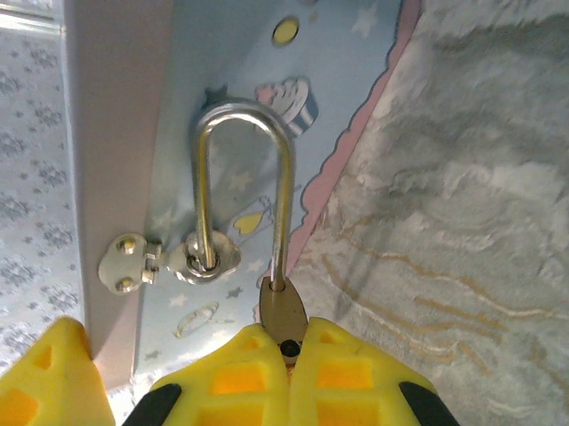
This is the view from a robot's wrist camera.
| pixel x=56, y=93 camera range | 67.1 cm. |
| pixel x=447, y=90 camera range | 7.9 cm. |
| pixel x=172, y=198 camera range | 8.0 cm. |
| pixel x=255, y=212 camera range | 10.0 cm. |
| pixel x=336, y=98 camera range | 8.8 cm. |
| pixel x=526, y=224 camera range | 6.8 cm. |
